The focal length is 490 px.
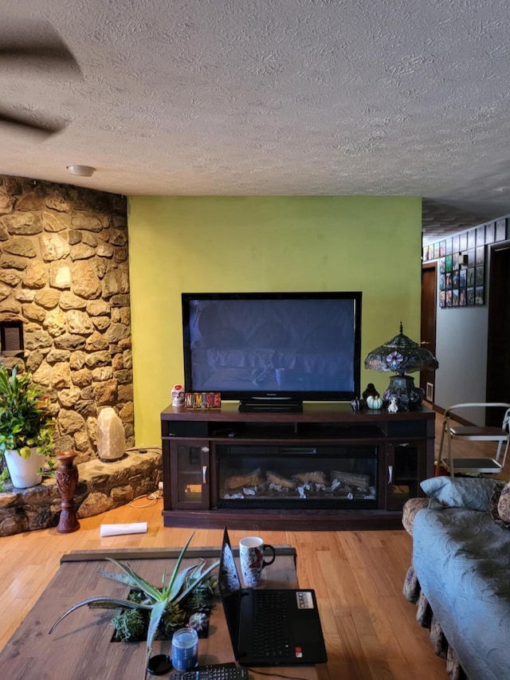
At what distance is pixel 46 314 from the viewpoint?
3.30m

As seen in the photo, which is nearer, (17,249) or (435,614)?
(435,614)

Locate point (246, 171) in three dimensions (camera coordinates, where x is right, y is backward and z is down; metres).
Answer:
(-0.05, -2.95, -1.01)

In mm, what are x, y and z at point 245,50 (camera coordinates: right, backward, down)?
(-30, -1498, -883)

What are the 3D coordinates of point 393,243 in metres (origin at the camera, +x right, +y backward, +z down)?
(1.05, -3.71, -0.73)

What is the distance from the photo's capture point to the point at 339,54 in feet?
4.99

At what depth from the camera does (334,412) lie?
3086 millimetres

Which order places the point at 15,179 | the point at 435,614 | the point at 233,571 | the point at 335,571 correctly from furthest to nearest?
the point at 15,179 → the point at 335,571 → the point at 435,614 → the point at 233,571

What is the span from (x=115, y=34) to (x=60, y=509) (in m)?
2.75

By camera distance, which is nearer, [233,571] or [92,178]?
[233,571]

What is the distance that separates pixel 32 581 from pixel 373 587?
1.75 m

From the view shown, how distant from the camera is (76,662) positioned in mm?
1355

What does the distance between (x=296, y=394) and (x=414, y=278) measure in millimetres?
1347

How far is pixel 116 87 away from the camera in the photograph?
1.76 meters

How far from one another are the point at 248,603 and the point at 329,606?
2.87ft

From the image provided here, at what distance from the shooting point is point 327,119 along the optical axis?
207 centimetres

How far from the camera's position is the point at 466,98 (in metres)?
1.85

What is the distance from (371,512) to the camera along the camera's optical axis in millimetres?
3098

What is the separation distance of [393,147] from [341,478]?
2.00 meters

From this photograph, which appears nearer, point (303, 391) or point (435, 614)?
point (435, 614)

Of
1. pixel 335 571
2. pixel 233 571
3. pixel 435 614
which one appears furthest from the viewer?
pixel 335 571

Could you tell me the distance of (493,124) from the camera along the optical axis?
7.03 ft

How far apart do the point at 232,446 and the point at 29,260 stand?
1788 mm
